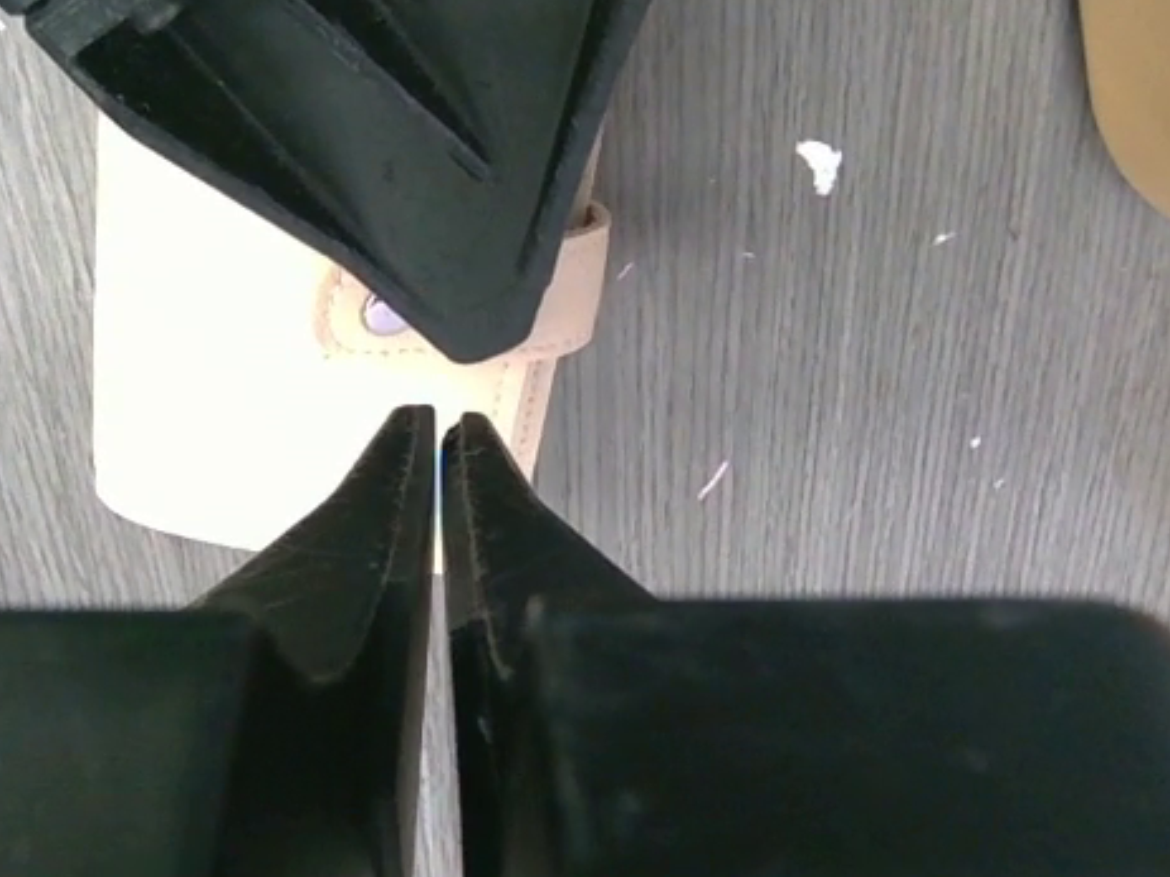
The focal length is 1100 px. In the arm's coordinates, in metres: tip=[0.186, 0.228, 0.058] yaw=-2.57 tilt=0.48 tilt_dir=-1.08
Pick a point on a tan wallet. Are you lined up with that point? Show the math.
Tan wallet: pixel (264, 362)
Where the gripper would land: (424, 298)
Gap right in the image ≈ -0.025 m
Gap up in the image ≈ -0.002 m
Image right, in the arm's axes = (cos(yaw), sin(yaw)) = (cos(-2.57), sin(-2.57)) = (-0.841, -0.541)
Image up, in the arm's axes = (-sin(yaw), cos(yaw)) = (0.541, -0.841)
Move = gap right · image right + gap up · image up = -0.025 · (-0.841, -0.541) + (-0.002) · (0.541, -0.841) = (0.020, 0.015) m
Goal = tip + move = (0.186, 0.228) + (0.020, 0.015) = (0.206, 0.243) m
Distance to move = √(0.020² + 0.015²) = 0.025 m
Lined up (within 0.02 m)? 0.025 ≥ 0.02, so no
